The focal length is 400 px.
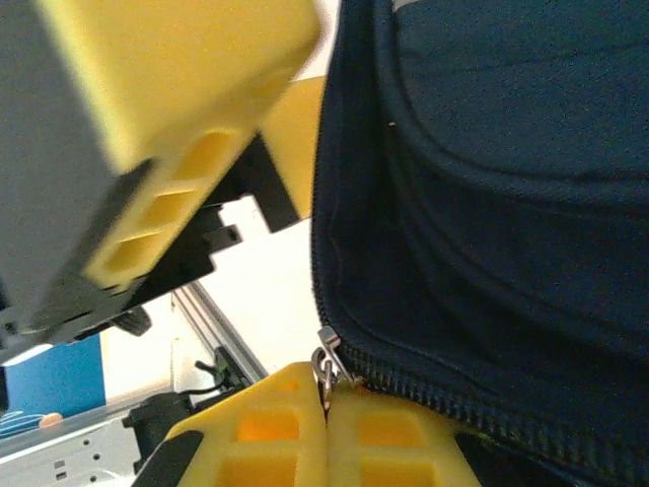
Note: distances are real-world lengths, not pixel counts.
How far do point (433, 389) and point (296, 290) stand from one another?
1.065ft

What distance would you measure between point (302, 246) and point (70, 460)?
0.29 meters

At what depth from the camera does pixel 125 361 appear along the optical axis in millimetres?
742

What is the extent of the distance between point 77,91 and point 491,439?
7.9 cm

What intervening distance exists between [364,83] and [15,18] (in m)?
0.10

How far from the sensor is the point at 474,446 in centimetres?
6.0

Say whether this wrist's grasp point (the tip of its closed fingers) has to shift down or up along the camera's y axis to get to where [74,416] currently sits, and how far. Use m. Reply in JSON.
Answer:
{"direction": "down", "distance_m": 0.265}

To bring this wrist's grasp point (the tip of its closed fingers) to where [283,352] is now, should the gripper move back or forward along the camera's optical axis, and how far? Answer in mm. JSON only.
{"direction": "forward", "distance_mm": 336}

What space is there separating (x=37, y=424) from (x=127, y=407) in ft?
0.44

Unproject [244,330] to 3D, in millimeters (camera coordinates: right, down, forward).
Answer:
(-98, 110, 505)

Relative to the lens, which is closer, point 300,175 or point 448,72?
point 448,72

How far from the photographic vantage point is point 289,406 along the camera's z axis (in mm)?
72

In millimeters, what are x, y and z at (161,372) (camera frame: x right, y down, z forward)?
(-327, 263, 807)

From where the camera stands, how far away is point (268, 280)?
43.7cm

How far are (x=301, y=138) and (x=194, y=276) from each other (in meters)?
0.07

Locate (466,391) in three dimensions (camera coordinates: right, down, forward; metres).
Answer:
(0.024, 0.025, 0.067)

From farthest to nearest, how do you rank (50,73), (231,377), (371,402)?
(231,377) → (371,402) → (50,73)

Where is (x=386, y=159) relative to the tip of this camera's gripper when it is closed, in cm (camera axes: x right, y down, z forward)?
(1.9, -6.0, 3.0)

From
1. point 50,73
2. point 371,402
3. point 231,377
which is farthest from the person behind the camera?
point 231,377

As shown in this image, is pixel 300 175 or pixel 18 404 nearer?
pixel 300 175

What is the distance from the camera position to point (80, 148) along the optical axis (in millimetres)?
51

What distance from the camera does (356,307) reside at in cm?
8.9

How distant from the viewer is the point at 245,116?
61 mm

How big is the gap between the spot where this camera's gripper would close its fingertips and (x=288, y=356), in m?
0.34

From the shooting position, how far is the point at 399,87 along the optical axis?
12.4cm

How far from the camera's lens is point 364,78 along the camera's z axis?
4.97 inches

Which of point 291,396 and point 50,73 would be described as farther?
point 291,396
